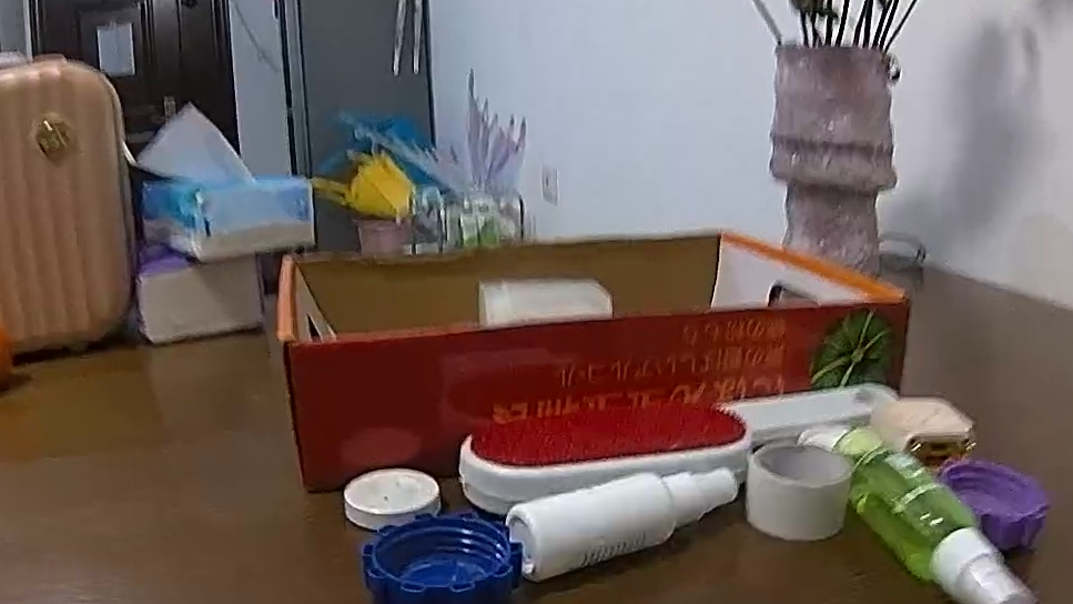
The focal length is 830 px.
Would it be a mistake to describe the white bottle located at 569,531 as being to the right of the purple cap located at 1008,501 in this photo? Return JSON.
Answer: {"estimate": "yes"}
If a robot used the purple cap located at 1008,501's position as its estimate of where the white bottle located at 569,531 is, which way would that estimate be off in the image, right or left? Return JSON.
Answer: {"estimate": "right"}
